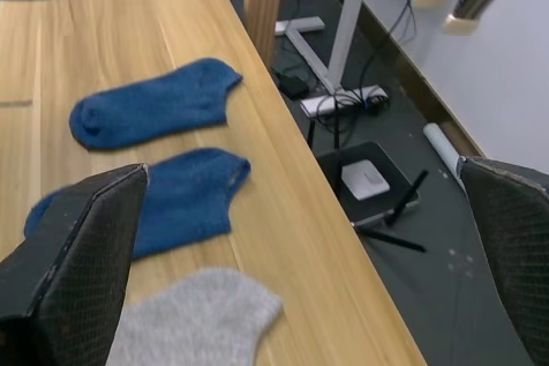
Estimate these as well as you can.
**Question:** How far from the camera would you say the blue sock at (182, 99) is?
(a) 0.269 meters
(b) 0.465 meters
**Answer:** (b)

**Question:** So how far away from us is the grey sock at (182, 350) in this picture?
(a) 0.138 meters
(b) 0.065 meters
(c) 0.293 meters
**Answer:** (c)

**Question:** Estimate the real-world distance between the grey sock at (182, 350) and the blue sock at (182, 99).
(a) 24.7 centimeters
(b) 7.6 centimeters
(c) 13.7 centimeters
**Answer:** (a)

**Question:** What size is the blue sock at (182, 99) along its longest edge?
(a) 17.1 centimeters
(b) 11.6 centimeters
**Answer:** (a)

